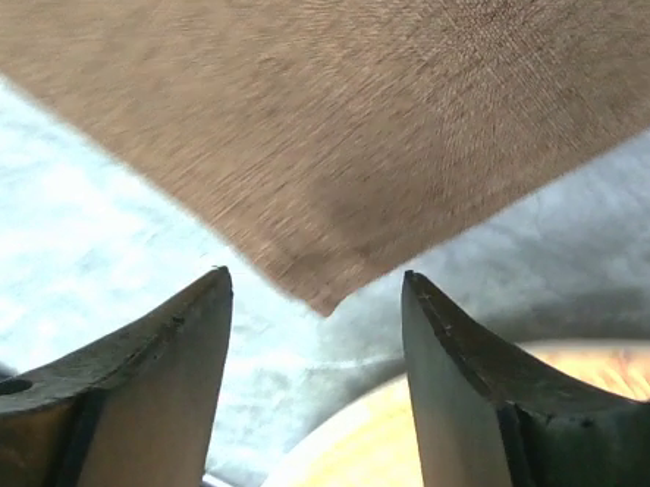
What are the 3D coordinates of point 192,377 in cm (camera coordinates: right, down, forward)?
(-2.6, 2.6, 11.3)

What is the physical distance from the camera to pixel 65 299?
0.760 feet

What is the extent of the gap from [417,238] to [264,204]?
5.0 cm

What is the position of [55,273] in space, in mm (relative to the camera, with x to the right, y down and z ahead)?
(-103, 11, 221)

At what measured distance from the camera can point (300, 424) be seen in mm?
275

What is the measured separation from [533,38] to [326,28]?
51 mm

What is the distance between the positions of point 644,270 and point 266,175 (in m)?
0.12

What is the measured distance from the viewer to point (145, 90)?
0.16 m

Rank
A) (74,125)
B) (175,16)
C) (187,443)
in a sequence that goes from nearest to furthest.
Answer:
(187,443) < (175,16) < (74,125)

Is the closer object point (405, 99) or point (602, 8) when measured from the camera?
point (602, 8)

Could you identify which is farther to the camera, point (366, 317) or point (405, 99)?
point (366, 317)

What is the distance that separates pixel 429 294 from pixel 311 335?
0.357ft

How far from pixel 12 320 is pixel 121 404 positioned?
0.20 m

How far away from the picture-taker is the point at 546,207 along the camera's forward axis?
0.17 meters

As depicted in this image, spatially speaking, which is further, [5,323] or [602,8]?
[5,323]

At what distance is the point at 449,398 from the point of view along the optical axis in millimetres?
87

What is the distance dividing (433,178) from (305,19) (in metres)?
0.06

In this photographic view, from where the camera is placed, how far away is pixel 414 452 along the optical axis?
240mm

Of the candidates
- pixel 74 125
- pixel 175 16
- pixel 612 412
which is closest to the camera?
pixel 612 412

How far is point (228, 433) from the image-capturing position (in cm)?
29.0

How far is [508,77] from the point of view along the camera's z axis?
0.14 meters

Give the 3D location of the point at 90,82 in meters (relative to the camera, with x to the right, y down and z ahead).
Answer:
(-0.066, -0.045, 0.161)

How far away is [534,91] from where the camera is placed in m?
0.15
